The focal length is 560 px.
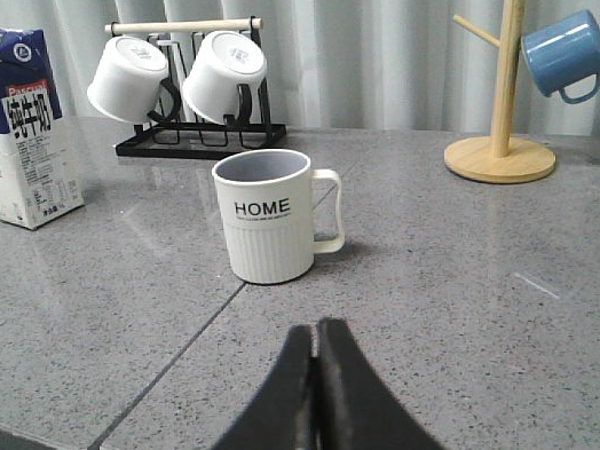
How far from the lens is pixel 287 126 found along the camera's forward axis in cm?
90.1

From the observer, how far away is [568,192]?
1.940 feet

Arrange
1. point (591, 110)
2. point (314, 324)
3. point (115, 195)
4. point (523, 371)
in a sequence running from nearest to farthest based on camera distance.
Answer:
point (523, 371) < point (314, 324) < point (115, 195) < point (591, 110)

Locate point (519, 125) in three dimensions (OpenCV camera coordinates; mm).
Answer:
(313, -142, 798)

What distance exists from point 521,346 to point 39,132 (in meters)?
0.514

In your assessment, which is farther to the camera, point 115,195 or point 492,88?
point 492,88

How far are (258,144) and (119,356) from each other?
1.497 ft

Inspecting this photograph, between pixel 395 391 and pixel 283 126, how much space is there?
1.852 feet

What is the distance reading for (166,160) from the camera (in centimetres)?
80.0

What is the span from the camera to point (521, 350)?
0.381 meters

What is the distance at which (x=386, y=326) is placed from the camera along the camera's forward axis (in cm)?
41.8

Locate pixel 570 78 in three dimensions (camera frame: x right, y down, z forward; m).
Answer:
(0.282, -0.153, 0.583)

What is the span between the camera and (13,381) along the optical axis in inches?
15.89

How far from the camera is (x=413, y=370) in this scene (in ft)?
1.228

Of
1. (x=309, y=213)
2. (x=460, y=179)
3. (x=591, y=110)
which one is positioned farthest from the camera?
(x=591, y=110)

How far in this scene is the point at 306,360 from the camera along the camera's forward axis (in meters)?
0.096

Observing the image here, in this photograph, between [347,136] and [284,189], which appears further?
[347,136]

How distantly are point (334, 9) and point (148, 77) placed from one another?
11.21 inches

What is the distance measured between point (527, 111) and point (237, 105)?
405mm

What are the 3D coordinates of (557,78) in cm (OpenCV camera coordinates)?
(26.8, -15.3, 58.3)

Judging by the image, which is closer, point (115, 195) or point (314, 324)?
point (314, 324)

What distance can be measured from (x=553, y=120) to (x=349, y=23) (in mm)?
322

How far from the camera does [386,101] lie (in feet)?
2.777
